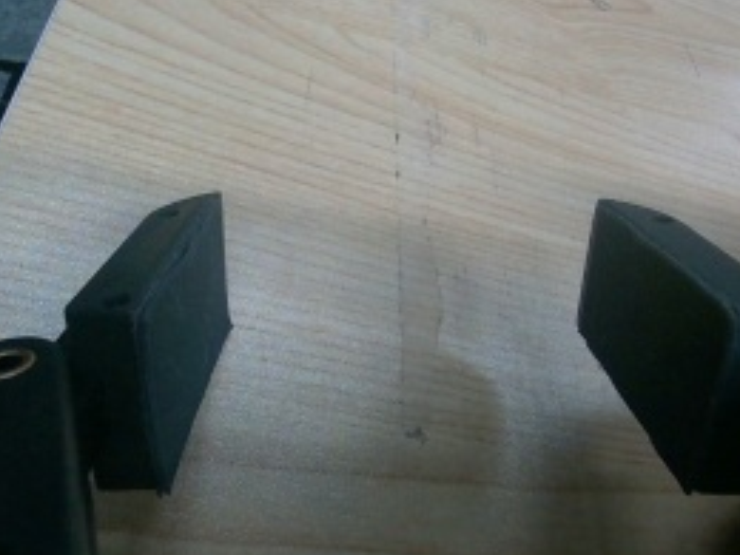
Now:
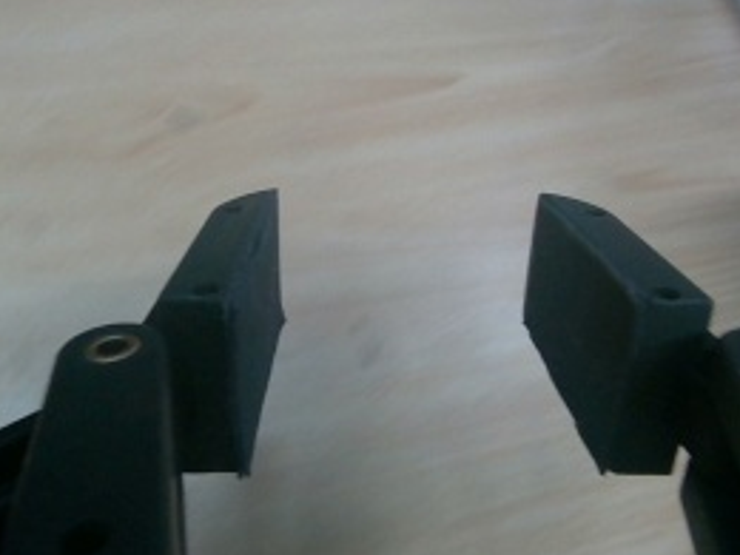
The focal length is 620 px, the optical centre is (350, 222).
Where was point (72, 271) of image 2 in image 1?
[518, 83]
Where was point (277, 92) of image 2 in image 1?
[675, 11]
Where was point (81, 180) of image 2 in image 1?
[519, 15]
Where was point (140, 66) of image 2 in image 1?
out of view
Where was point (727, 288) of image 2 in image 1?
out of view
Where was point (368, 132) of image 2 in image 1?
out of view
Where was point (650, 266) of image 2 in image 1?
on the gripper
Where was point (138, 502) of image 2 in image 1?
on the gripper
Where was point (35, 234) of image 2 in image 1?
[485, 42]
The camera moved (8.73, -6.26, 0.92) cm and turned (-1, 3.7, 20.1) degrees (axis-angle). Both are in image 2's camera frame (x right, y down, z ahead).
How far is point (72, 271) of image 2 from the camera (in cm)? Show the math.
Same point in image 1: (518, 83)
Lens distortion: small
Corrected for the turn = (518, 83) rotated by (1, -3.7, -20.1) degrees = (418, 32)
Disparity in x = 418 − 72 = 346 px
Pixels from centre = 418 − 350 = 68 px
Depth = (focal length × move right − pixels from centre × move ahead) / disparity = (620 × 8.73 − 68 × 0.92) / 346 = (5412.6 − 62.56) / 346 = 5350.04 / 346 = 15.5 cm
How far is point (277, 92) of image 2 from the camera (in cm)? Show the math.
Same point in image 1: (675, 11)
Lens distortion: small
Corrected for the turn = (675, 11) rotated by (1, -3.7, -20.1) degrees = (537, -85)
Disparity in x = 537 − 277 = 260 px
Pixels from centre = 537 − 350 = 187 px
Depth = (focal length × move right − pixels from centre × move ahead) / disparity = (620 × 8.73 − 187 × 0.92) / 260 = (5412.6 − 172.04) / 260 = 5240.56 / 260 = 20.2 cm
